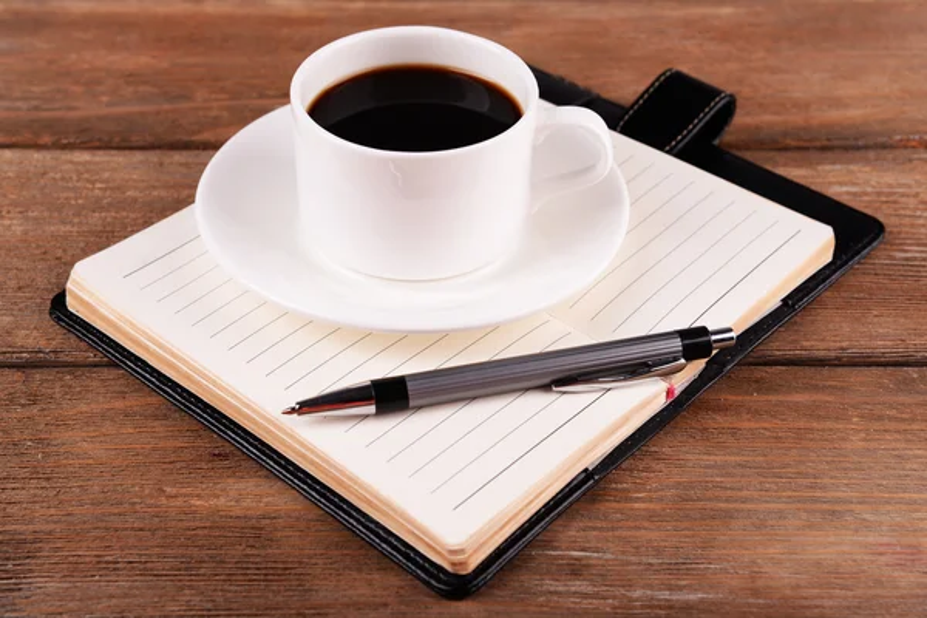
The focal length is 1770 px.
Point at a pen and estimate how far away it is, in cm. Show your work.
Pixel: (527, 373)
Endpoints: (283, 413), (734, 342)
Apparent size = sqrt((734 - 283)^2 + (413 - 342)^2) = 457 px
Actual size ≈ 13.5 cm
Depth = focal length * actual size / apparent size = 1770 * 13.5 / 457 = 52.3 cm
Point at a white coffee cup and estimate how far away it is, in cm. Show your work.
Pixel: (430, 184)
Endpoints: (297, 181), (609, 144)
Apparent size = sqrt((609 - 297)^2 + (181 - 144)^2) = 314 px
Actual size ≈ 9.7 cm
Depth = focal length * actual size / apparent size = 1770 * 9.7 / 314 = 54.7 cm
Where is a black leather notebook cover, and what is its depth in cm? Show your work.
Pixel: (657, 125)
Endpoints: (274, 471), (805, 187)
Apparent size = sqrt((805 - 274)^2 + (471 - 187)^2) = 602 px
Actual size ≈ 21.1 cm
Depth = focal length * actual size / apparent size = 1770 * 21.1 / 602 = 62.0 cm
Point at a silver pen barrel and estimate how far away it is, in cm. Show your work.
Pixel: (536, 370)
Endpoints: (410, 391), (682, 342)
Apparent size = sqrt((682 - 410)^2 + (391 - 342)^2) = 276 px
Actual size ≈ 8.1 cm
Depth = focal length * actual size / apparent size = 1770 * 8.1 / 276 = 51.9 cm
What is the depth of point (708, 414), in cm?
54.0
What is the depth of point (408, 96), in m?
0.572
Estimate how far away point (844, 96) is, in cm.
71.3
